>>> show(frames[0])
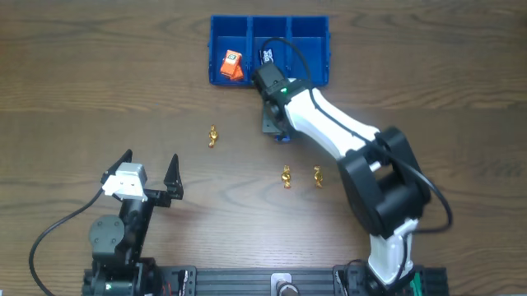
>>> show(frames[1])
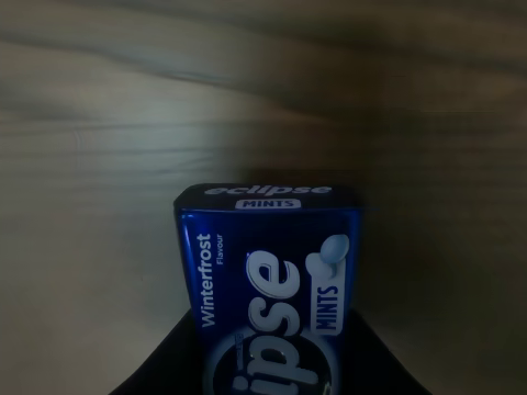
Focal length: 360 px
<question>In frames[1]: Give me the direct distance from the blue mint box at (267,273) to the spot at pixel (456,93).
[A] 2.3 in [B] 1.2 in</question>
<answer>A</answer>
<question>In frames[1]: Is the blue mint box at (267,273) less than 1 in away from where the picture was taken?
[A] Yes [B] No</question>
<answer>B</answer>
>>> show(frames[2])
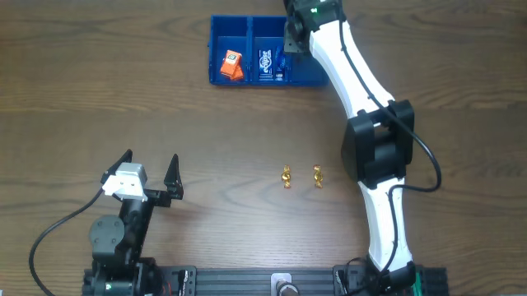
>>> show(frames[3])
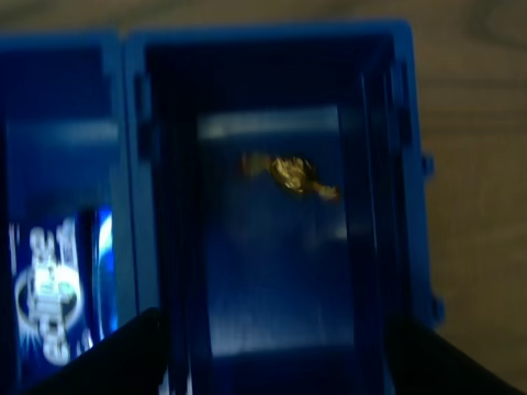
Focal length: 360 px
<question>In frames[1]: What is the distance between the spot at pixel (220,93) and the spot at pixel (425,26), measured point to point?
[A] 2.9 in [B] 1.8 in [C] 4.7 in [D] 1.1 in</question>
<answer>B</answer>
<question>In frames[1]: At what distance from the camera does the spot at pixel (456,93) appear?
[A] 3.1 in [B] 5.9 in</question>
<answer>A</answer>
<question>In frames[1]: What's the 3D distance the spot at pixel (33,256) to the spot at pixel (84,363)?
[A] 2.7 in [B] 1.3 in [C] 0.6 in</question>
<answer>B</answer>
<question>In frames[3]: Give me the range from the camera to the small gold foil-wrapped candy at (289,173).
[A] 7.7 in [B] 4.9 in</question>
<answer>A</answer>
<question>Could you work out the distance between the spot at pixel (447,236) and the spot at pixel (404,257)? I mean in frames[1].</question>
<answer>0.5 in</answer>
